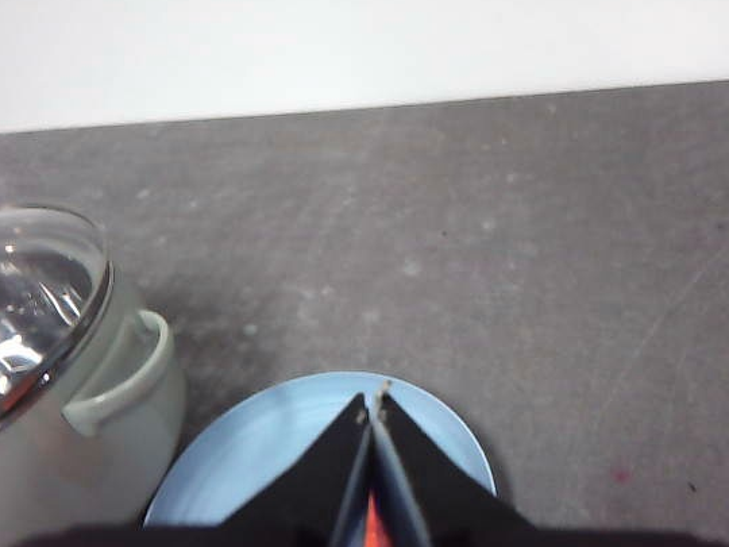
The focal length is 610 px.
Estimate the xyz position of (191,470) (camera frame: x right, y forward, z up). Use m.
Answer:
(-0.107, 0.376, -0.122)

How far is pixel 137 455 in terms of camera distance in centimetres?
34.1

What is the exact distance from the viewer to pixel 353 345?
1.524 ft

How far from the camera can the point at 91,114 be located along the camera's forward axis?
91.6 cm

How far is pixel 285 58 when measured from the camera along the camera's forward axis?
795 millimetres

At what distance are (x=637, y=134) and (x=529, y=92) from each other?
167mm

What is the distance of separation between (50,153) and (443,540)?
93.8 centimetres

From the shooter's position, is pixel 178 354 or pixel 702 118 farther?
pixel 702 118

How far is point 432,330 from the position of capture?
0.462 metres

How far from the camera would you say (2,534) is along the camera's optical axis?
0.941ft

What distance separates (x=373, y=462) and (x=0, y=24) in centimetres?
96.3

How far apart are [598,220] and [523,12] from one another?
0.991 feet

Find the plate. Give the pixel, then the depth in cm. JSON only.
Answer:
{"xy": [254, 457], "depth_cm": 39.3}

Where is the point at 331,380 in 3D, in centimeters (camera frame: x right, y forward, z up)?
(-2.2, 40.9, -7.2)

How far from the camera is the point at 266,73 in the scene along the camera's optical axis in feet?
2.673

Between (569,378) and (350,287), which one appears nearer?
(569,378)

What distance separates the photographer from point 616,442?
1.187ft

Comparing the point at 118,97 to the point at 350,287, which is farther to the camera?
the point at 118,97
